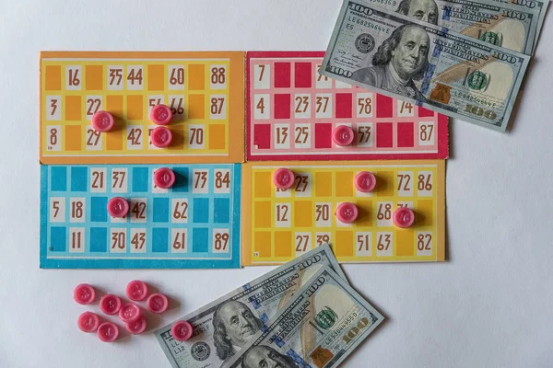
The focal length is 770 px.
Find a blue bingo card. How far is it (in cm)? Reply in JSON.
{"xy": [147, 219], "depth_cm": 61.5}
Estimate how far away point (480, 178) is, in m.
0.621
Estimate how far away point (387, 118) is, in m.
0.616
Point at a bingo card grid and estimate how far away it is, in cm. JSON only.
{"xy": [132, 106], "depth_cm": 61.5}
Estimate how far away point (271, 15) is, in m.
0.618
